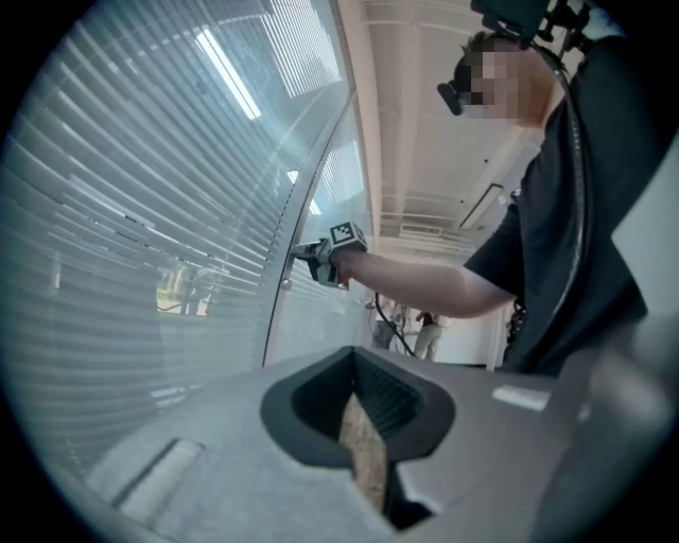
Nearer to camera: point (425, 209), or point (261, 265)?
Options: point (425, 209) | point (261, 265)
point (261, 265)
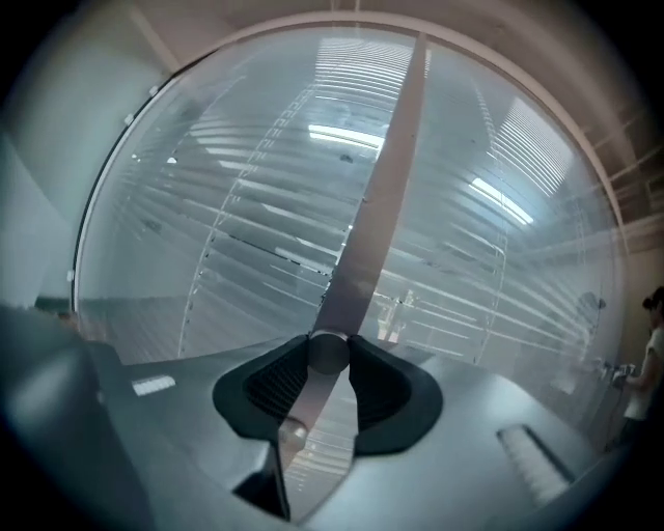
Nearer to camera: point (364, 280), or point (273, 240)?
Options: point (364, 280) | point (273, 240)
point (364, 280)
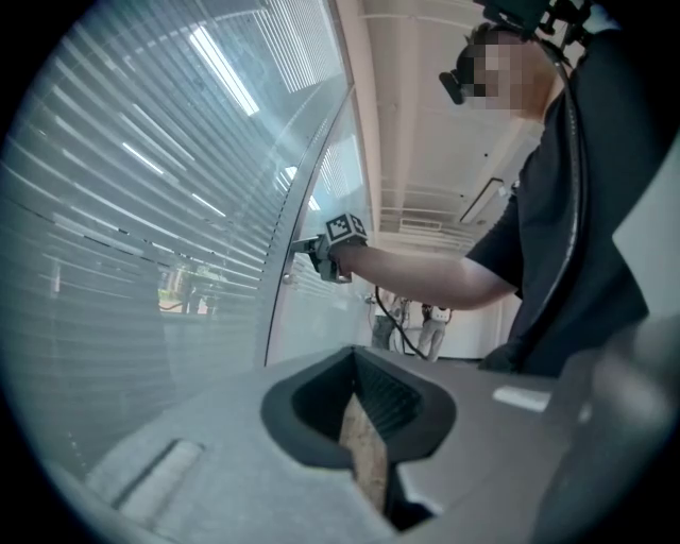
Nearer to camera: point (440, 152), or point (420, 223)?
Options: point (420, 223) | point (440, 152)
point (440, 152)
